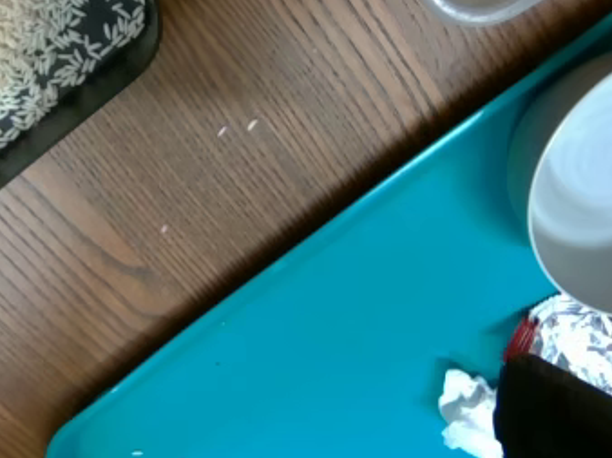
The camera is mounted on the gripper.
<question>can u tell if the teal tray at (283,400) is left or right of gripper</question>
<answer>right</answer>
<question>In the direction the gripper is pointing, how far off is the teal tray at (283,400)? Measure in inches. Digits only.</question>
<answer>6.3</answer>
